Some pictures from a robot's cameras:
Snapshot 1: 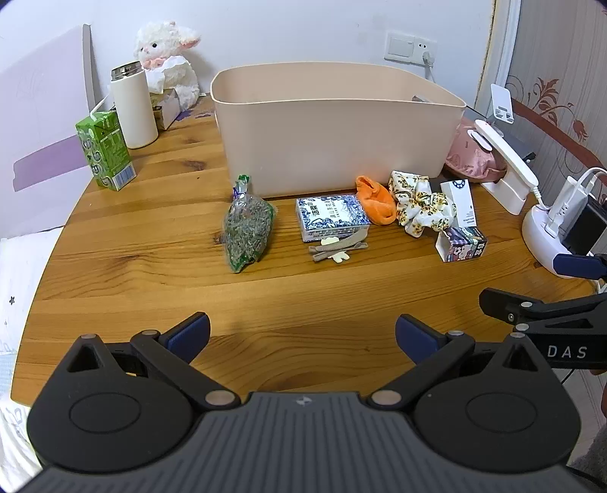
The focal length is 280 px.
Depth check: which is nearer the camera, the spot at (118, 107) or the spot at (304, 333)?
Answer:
the spot at (304, 333)
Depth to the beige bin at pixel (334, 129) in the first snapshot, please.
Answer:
10 inches
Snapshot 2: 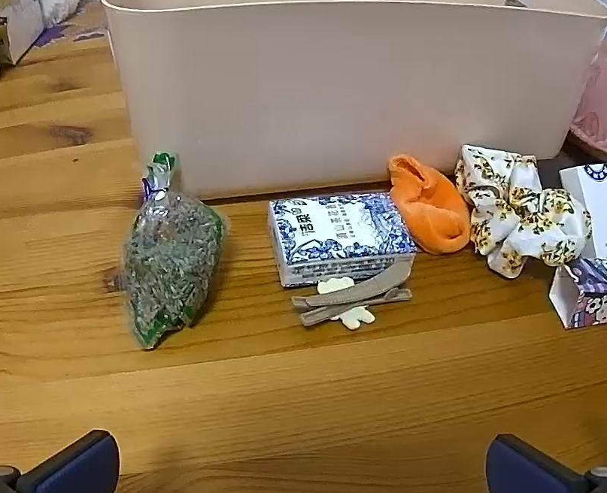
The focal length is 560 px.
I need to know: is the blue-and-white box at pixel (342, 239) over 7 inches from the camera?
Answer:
yes
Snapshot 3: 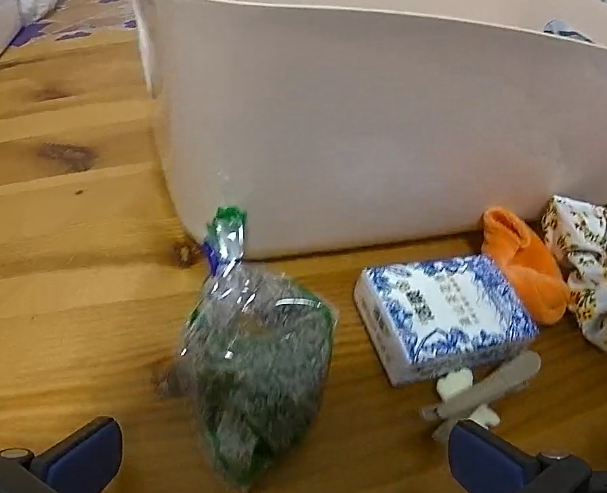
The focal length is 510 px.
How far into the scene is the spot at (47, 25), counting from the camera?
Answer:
17 inches
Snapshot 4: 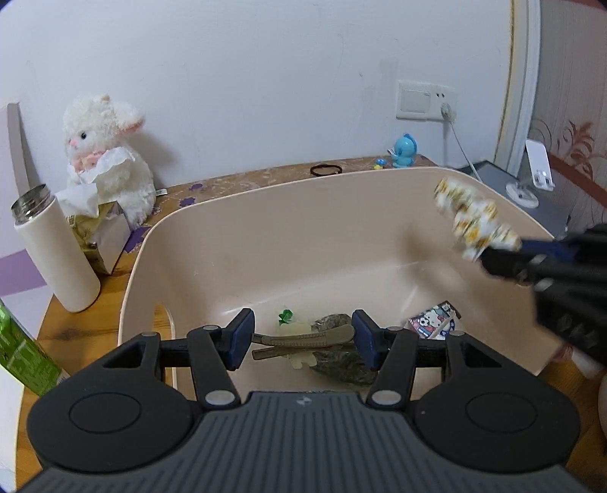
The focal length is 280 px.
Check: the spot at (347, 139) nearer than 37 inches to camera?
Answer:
yes
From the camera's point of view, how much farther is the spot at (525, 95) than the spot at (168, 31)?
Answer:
8 inches
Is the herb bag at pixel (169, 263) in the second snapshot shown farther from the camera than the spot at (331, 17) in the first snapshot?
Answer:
no
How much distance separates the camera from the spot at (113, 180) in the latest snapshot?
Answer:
13 inches
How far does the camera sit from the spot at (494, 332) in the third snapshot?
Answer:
7 inches
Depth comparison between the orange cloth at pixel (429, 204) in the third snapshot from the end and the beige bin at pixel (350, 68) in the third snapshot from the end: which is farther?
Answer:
the orange cloth
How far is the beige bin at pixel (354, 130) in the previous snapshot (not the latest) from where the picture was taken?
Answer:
7 inches
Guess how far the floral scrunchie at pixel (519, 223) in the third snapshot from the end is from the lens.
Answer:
11 inches
